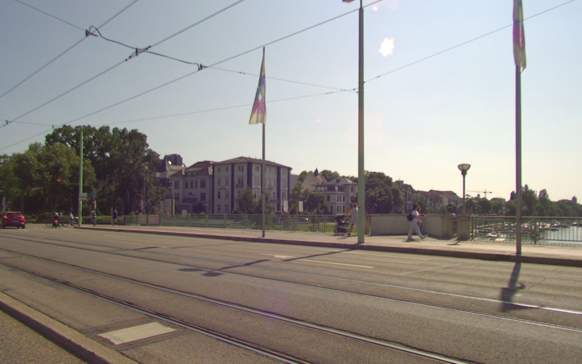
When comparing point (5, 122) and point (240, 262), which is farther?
point (5, 122)

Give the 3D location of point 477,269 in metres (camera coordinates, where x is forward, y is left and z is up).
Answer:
(11.11, -5.05, -2.30)

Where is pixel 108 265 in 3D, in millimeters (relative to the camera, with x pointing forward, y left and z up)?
(10006, 4616, -2062)

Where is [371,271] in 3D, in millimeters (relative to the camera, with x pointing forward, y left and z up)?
(10307, -2028, -2205)

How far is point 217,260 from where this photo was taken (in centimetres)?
1144

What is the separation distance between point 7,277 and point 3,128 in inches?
504

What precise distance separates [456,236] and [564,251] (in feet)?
17.7

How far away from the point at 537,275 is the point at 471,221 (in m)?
9.63

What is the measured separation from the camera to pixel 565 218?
16.7m

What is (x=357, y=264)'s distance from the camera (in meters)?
11.7

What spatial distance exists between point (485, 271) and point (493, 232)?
8.89 metres

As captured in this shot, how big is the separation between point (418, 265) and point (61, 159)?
238 feet

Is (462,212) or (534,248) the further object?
(462,212)

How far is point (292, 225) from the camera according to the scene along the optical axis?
26143mm

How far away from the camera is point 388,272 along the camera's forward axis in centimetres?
1009

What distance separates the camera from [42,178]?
6401cm

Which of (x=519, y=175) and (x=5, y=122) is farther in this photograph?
(x=5, y=122)

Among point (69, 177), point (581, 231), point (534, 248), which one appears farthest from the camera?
point (69, 177)

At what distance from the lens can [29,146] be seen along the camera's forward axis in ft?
222

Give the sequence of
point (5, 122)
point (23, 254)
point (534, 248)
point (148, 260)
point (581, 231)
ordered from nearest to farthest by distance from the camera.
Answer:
point (148, 260) → point (23, 254) → point (534, 248) → point (581, 231) → point (5, 122)

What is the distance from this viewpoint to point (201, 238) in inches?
946

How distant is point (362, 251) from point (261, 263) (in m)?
7.10

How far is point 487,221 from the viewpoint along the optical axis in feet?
61.2
